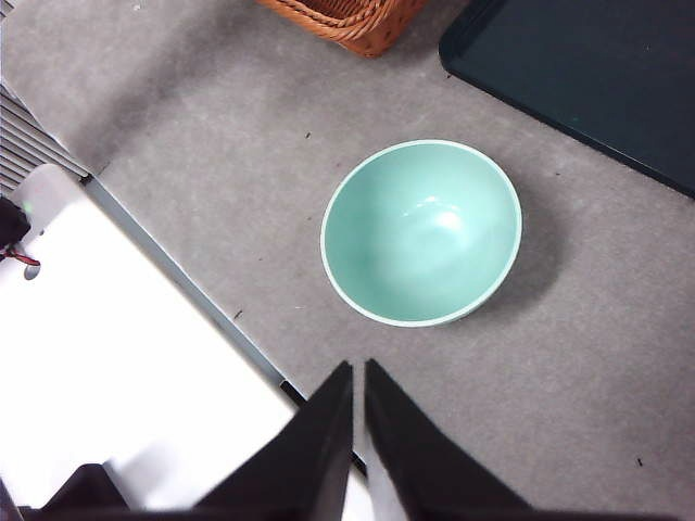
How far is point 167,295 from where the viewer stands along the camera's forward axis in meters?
0.397

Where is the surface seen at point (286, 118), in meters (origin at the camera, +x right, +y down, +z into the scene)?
(-0.060, -0.121, 0.421)

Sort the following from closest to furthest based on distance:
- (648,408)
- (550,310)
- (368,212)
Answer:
(648,408), (550,310), (368,212)

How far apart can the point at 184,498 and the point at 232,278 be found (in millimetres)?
157

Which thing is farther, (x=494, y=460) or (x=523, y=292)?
(x=523, y=292)

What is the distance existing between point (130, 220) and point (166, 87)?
0.141 m

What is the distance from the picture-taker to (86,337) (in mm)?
407

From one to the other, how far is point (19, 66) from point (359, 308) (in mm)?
566

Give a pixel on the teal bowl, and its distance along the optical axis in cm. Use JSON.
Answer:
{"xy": [422, 232], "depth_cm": 33.9}

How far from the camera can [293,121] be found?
0.417 meters

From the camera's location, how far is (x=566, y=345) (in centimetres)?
29.4

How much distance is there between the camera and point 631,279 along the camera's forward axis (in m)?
0.295

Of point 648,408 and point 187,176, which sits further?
point 187,176

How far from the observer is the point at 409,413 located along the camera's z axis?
9.3 centimetres

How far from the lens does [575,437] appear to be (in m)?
0.277

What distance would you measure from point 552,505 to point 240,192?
0.312 m

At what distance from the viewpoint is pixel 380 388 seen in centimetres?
10.3

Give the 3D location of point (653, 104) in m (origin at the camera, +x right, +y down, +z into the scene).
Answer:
(0.194, -0.101, 0.322)
